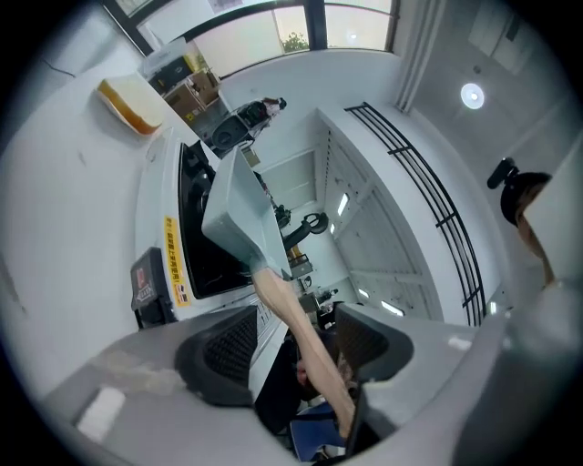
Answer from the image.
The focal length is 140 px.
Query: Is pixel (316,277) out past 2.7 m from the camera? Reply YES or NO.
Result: YES
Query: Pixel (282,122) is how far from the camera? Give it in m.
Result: Approximately 2.511 m.
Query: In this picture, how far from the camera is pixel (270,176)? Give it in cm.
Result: The depth is 402.3 cm.
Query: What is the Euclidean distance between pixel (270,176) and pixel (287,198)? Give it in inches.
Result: My estimate is 55.7 in.
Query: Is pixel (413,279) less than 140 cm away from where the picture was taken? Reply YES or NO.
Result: NO
